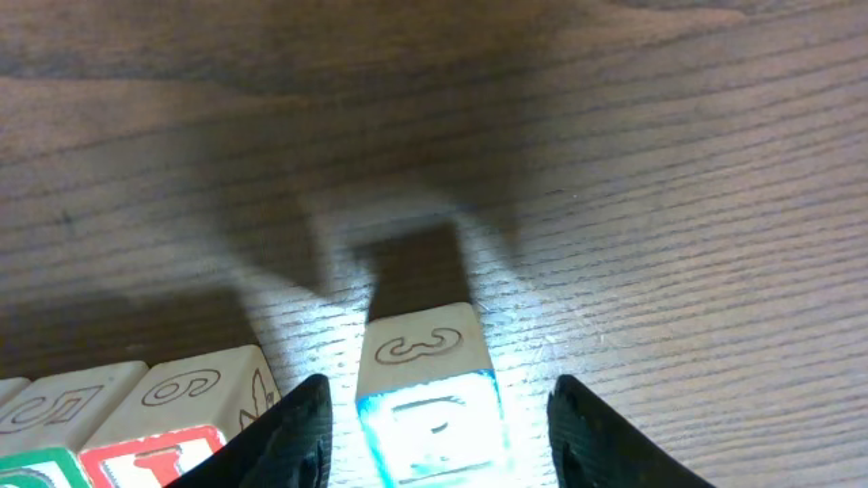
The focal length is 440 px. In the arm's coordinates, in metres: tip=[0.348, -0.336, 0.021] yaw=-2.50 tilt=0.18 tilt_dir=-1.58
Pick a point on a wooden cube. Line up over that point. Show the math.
Wooden cube: pixel (426, 392)
Spot straight below the gripper: (432, 400)
Gap right in the picture ≈ -0.002 m
Gap up in the picture ≈ 0.004 m
Picture right, in the arm's axes = (cos(yaw), sin(yaw)) = (cos(-2.50), sin(-2.50)) = (-0.801, -0.598)
Picture up, in the arm's axes = (-sin(yaw), cos(yaw)) = (0.598, -0.801)
Move = gap right * picture right + gap up * picture up = -0.002 * (-0.801, -0.598) + 0.004 * (0.598, -0.801) = (0.004, -0.002) m
New position = tip + move = (0.348, -0.336) + (0.004, -0.002) = (0.352, -0.338) m
Length of the move = sqrt(0.004^2 + (-0.002)^2) = 0.004 m
Lined up to begin with (within 0.02 m)? 0.004 < 0.02, so yes
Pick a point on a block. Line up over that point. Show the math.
Block: pixel (200, 397)
Spot straight below the gripper: (432, 400)
Gap right in the picture ≈ -0.052 m
Gap up in the picture ≈ -0.003 m
Picture right, in the arm's axes = (cos(yaw), sin(yaw)) = (cos(-2.50), sin(-2.50)) = (-0.801, -0.598)
Picture up, in the arm's axes = (-sin(yaw), cos(yaw)) = (0.598, -0.801)
Move = gap right * picture right + gap up * picture up = -0.052 * (-0.801, -0.598) + (-0.003) * (0.598, -0.801) = (0.040, 0.033) m
New position = tip + move = (0.348, -0.336) + (0.040, 0.033) = (0.388, -0.303) m
Length of the move = sqrt(0.040^2 + 0.033^2) = 0.052 m
Lined up to begin with (within 0.02 m)? 0.052 >= 0.02, so no
